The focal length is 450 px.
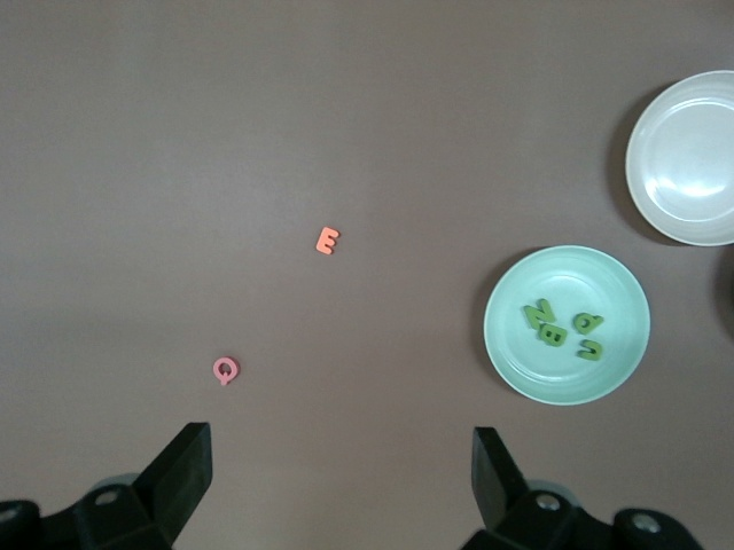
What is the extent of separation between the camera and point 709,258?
54.4 cm

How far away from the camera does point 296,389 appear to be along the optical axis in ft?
1.97

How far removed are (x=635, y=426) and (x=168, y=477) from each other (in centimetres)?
62.1

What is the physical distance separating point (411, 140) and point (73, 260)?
0.48 meters

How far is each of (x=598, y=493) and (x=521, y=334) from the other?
24.2 cm

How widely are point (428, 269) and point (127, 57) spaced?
474 millimetres

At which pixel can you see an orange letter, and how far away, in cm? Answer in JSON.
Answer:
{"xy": [327, 240], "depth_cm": 56.8}

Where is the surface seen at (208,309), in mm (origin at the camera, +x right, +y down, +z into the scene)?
(-218, 40, 596)

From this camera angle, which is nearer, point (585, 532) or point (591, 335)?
point (585, 532)

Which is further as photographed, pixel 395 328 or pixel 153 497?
pixel 395 328

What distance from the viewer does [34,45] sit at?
57.4 cm

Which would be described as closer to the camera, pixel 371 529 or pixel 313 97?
pixel 313 97

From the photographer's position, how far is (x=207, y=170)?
576mm

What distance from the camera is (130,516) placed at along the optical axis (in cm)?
9.7

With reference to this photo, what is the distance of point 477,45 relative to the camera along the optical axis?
0.54 metres

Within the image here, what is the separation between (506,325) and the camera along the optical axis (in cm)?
56.3

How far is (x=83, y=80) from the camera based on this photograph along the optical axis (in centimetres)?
57.4

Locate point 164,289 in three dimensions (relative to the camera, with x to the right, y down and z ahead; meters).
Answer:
(-0.278, 0.013, 0.597)
